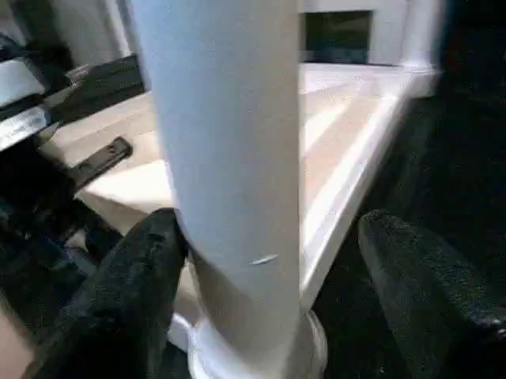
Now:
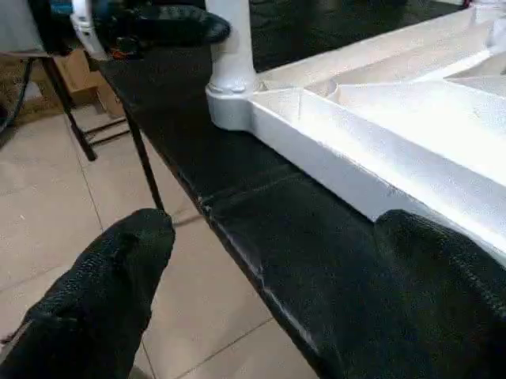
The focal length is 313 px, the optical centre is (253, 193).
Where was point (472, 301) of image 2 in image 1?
on the gripper
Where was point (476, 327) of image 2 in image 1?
on the gripper
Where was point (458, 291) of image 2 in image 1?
on the gripper
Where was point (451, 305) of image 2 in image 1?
on the gripper
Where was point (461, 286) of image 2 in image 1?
on the gripper
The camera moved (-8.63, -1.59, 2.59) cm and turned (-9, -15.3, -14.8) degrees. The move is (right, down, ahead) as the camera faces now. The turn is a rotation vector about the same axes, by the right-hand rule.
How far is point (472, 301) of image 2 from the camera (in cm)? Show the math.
Match in image 1: it moves with the camera, so can't triangulate
Depth by eye ≈ 6.1 cm
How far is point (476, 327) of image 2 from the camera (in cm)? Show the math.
Match in image 1: it moves with the camera, so can't triangulate
Depth by eye ≈ 6.0 cm
